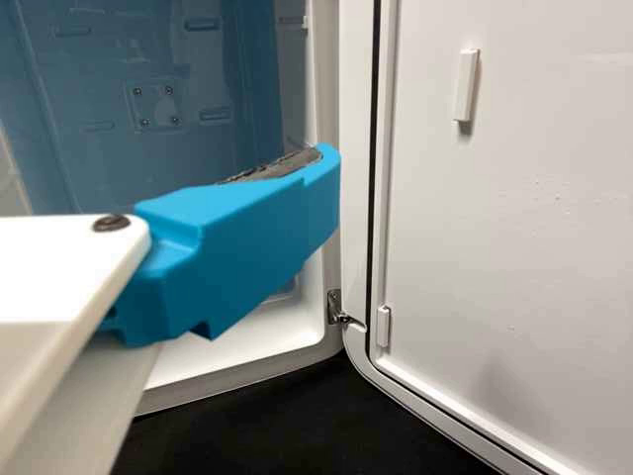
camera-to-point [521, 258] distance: 22.9 centimeters
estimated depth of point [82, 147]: 41.6 centimeters
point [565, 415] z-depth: 23.8 centimeters
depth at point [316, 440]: 31.5 centimeters
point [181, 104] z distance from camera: 42.8 centimeters
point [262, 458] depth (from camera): 30.5 centimeters
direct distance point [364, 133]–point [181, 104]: 23.2 centimeters
